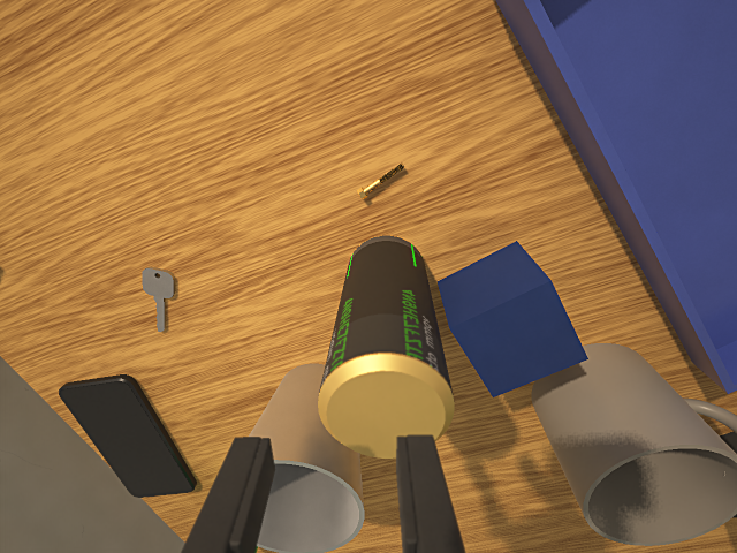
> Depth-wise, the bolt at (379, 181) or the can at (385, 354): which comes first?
The nearer one is the can.
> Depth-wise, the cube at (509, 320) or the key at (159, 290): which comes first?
The nearer one is the cube.
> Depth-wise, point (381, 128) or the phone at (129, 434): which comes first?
The nearer one is point (381, 128).
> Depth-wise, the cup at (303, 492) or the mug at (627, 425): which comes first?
The nearer one is the mug.
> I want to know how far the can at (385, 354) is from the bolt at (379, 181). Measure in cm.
About 13.0 cm, straight-line.
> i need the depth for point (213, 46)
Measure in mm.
Approximately 210 mm.
